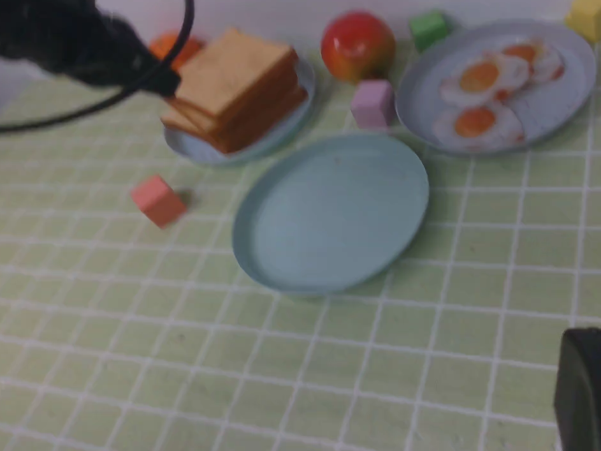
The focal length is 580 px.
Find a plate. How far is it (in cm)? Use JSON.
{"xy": [330, 214], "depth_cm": 53.7}
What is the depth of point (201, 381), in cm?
47.6
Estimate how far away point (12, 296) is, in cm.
61.6
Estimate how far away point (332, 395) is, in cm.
43.1
